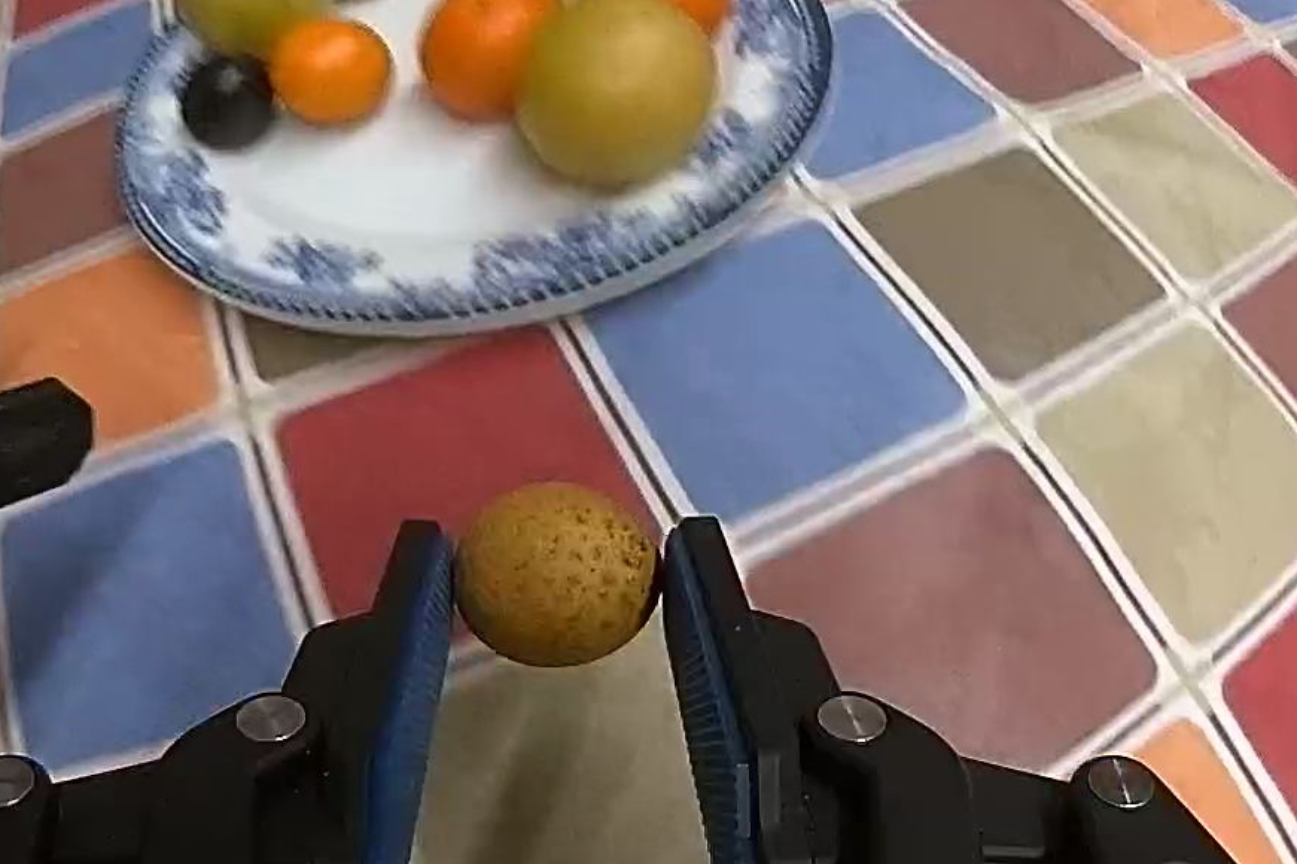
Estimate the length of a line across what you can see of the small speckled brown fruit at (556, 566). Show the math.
Actual span ≈ 2.5 cm
Endpoints: (556, 481), (556, 668)
Span in pixels = 668 - 481 = 187 px
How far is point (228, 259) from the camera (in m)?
0.219
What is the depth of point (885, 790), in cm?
6.8
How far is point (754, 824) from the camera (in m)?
0.070
